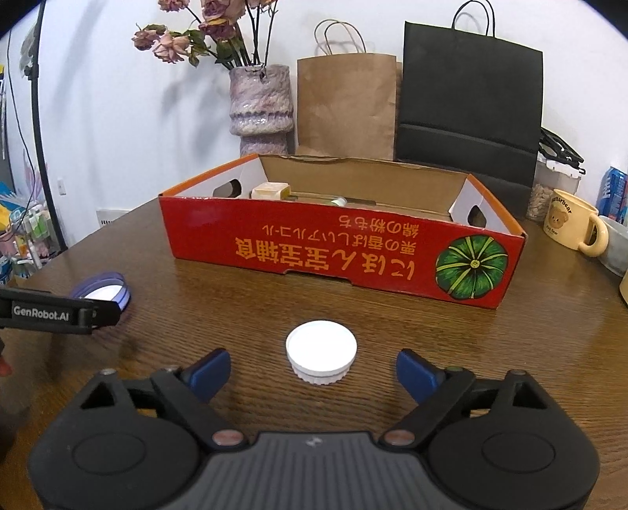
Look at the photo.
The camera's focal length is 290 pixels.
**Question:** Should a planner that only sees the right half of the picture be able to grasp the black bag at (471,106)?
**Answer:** yes

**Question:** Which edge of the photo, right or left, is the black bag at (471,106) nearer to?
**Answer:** right

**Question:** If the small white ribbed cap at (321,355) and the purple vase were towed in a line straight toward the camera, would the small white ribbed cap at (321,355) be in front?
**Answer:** yes

